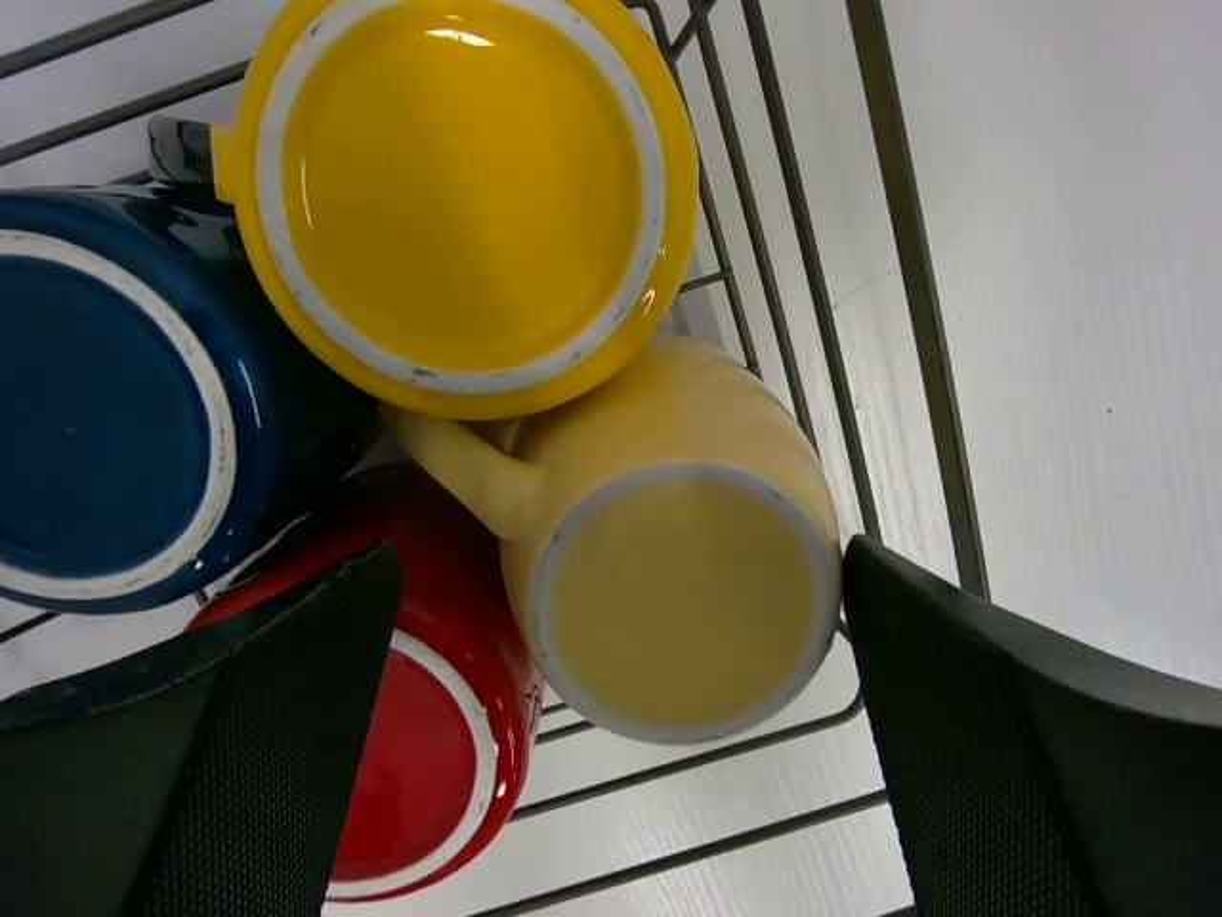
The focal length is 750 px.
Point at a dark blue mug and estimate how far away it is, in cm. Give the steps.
Location: (172, 425)
Edges: (189, 191), (189, 593)
Size in pixels = 593 - 191 = 402 px
True size ≈ 7.9 cm
Depth = focal length · true size / size in pixels = 750 · 7.9 / 402 = 14.7 cm
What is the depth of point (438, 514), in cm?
18.3
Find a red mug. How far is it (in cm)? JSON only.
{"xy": [461, 698], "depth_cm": 15.4}
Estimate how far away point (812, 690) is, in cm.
28.1
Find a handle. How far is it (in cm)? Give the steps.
Location: (188, 151)
Edges: (186, 183), (196, 123)
Size in pixels = √((196 - 186)² + (183 - 123)²) = 61 px
True size ≈ 1.2 cm
Depth = focal length · true size / size in pixels = 750 · 1.2 / 61 = 14.8 cm
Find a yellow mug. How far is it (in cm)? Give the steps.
Location: (455, 176)
Edges: (237, 209), (695, 209)
Size in pixels = 695 - 237 = 458 px
True size ≈ 7.9 cm
Depth = focal length · true size / size in pixels = 750 · 7.9 / 458 = 12.9 cm
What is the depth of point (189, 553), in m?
0.143
